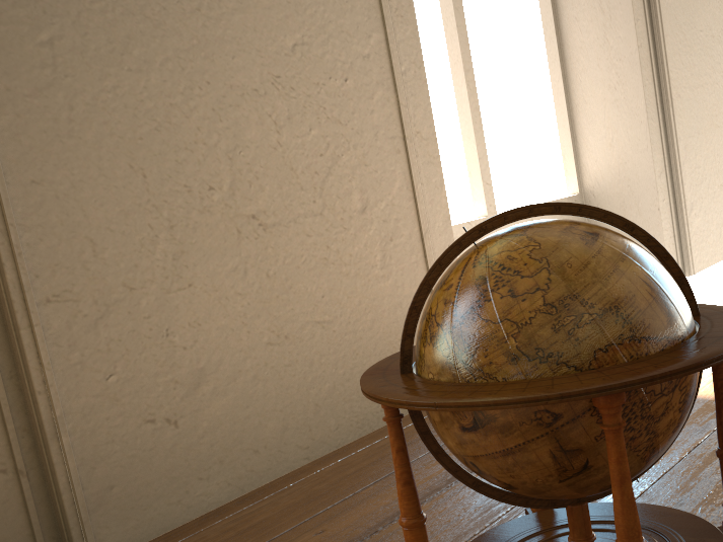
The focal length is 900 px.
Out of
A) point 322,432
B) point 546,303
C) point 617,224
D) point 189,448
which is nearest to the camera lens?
point 546,303

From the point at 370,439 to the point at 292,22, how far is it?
2.70 metres

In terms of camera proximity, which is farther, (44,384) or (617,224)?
(44,384)

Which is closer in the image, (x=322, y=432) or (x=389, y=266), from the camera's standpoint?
(x=322, y=432)

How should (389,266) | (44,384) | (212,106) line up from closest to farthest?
(44,384)
(212,106)
(389,266)

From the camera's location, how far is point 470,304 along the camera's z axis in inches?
104

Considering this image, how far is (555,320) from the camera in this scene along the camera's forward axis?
2489mm

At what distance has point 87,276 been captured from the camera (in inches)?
181

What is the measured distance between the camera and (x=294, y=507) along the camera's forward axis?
4.79 m

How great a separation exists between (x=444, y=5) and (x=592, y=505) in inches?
255

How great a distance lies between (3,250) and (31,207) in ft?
0.85

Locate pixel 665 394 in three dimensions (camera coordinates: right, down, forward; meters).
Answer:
(0.88, 0.36, 2.53)

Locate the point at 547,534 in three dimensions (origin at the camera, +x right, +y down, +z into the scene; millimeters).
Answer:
(677, 962, 3198)

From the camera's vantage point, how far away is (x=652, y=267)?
2665 millimetres

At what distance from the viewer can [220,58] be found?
5.35 meters

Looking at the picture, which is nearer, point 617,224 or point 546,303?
point 546,303

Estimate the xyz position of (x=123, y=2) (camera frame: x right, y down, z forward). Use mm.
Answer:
(-1242, -1400, 4896)

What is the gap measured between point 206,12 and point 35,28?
3.54ft

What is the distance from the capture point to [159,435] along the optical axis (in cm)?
481

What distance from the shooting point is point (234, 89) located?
5403 millimetres

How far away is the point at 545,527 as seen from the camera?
10.7 feet

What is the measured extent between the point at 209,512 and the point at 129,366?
96 centimetres

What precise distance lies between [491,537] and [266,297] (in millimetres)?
2547
